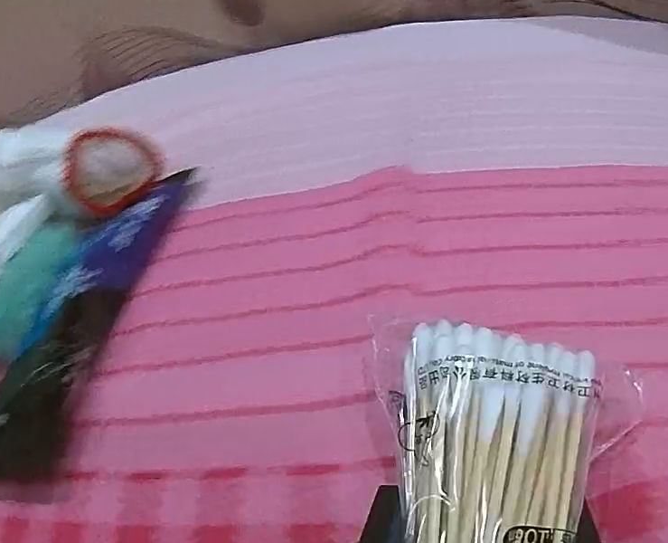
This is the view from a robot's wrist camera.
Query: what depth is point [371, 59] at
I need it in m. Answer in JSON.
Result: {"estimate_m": 0.341}
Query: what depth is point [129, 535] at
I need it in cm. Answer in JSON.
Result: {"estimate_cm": 13.4}
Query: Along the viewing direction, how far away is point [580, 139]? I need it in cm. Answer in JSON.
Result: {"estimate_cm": 23.3}
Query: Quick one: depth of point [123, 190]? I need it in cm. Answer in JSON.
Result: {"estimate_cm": 23.7}
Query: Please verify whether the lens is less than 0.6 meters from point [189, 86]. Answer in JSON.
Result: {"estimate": true}
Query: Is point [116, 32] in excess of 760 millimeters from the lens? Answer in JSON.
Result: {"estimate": false}
